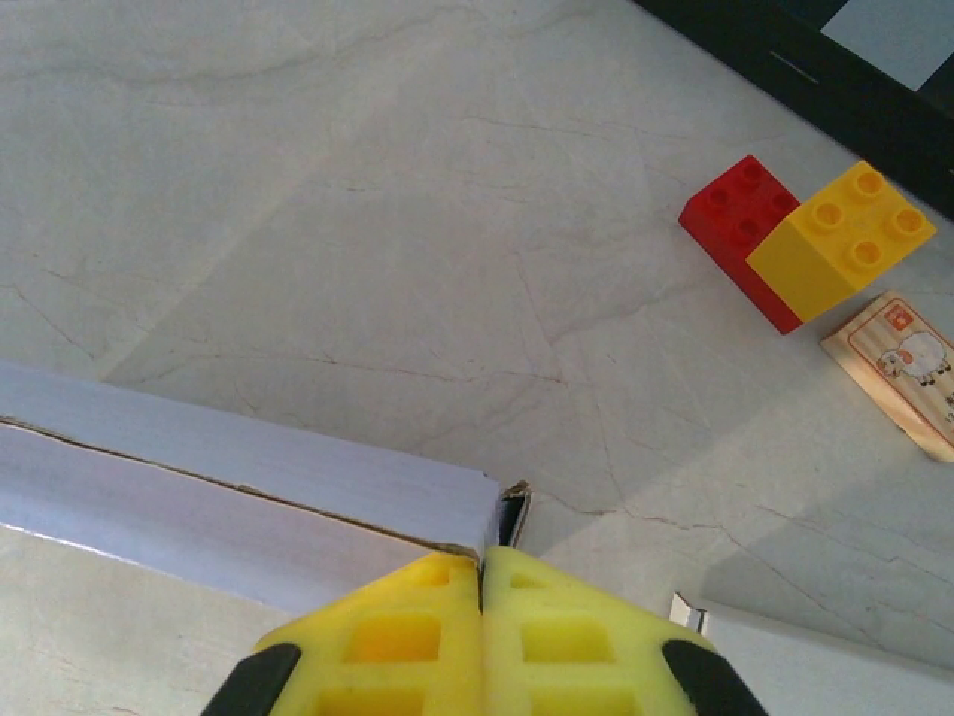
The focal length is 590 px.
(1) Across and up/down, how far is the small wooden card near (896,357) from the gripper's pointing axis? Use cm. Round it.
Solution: 15 right, then 2 down
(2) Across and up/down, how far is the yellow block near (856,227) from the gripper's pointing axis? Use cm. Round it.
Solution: 12 right, then 3 up
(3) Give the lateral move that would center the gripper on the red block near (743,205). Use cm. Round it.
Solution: 10 right
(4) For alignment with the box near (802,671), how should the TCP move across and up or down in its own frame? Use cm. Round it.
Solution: 10 right, then 10 down
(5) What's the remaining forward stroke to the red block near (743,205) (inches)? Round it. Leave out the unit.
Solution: 6
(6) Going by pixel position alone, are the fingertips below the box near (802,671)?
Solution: no
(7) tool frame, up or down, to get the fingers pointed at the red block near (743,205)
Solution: up
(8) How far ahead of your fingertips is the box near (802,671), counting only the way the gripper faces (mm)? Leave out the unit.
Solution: 55
